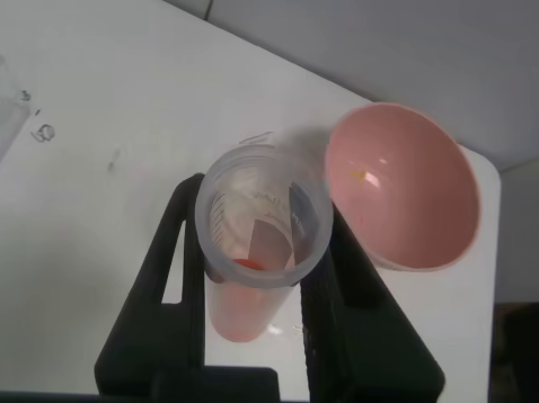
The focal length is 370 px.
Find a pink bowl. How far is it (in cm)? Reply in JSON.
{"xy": [403, 184], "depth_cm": 35.8}
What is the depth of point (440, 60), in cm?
34.0
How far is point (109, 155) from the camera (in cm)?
32.2
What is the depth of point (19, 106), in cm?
31.1
